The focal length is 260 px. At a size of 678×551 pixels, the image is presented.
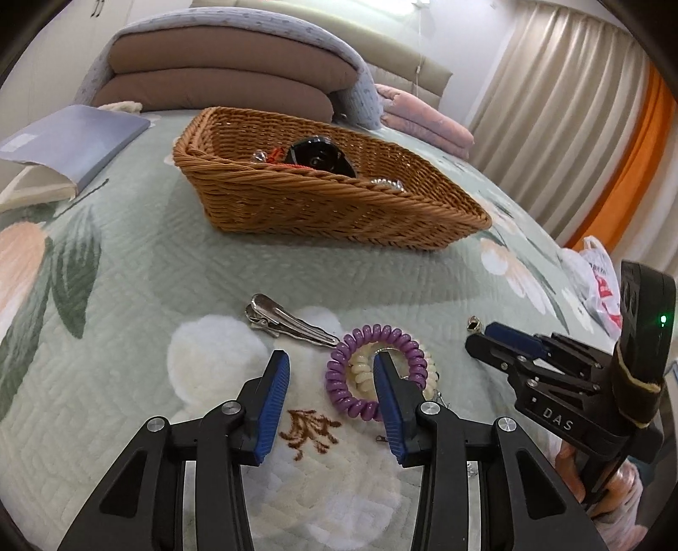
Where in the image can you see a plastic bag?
(598, 284)

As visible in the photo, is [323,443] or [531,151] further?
[531,151]

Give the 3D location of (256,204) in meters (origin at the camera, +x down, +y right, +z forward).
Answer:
(-0.053, -0.047, 0.150)

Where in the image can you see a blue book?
[72,144]

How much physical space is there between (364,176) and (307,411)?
29.5cm

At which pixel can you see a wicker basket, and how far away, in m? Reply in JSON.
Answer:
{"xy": [297, 204], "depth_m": 0.161}

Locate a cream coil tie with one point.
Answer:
[365, 373]

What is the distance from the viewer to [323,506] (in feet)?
0.273

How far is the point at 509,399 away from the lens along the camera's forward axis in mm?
156

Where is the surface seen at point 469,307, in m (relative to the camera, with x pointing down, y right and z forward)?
(0.015, 0.124, 0.216)

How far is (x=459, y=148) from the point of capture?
4.117 ft

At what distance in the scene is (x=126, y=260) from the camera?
0.130 metres

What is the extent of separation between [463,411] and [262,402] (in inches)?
5.02

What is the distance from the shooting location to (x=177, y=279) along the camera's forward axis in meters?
0.136

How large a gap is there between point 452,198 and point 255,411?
29.3 cm

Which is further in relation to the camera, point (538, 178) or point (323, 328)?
point (538, 178)

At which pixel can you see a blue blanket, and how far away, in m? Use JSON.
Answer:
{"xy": [229, 81], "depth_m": 0.405}

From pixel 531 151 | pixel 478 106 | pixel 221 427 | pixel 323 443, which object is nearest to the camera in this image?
pixel 221 427

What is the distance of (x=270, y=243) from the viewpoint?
18.4 centimetres

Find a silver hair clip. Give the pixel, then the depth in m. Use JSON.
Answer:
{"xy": [288, 324], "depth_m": 0.139}

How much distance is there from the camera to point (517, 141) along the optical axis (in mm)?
1353

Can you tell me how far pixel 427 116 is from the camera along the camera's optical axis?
3.510 feet
